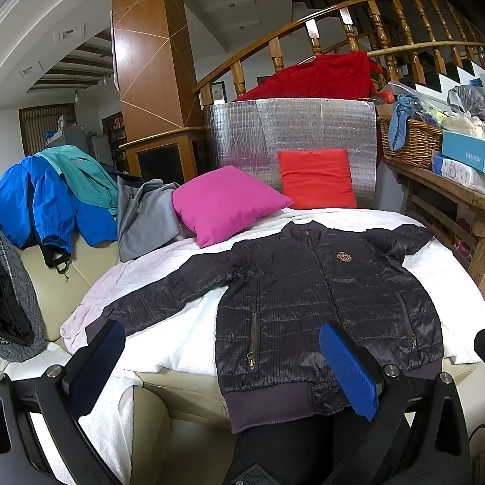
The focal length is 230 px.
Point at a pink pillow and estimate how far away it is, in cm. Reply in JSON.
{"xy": [224, 201], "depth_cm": 84.2}
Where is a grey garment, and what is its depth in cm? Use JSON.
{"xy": [147, 218], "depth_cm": 91.5}
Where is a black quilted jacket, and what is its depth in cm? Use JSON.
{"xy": [294, 280], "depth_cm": 54.3}
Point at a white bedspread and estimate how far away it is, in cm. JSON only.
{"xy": [180, 342], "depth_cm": 46.0}
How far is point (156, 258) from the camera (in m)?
0.81
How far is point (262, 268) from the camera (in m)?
0.62
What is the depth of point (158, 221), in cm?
89.8
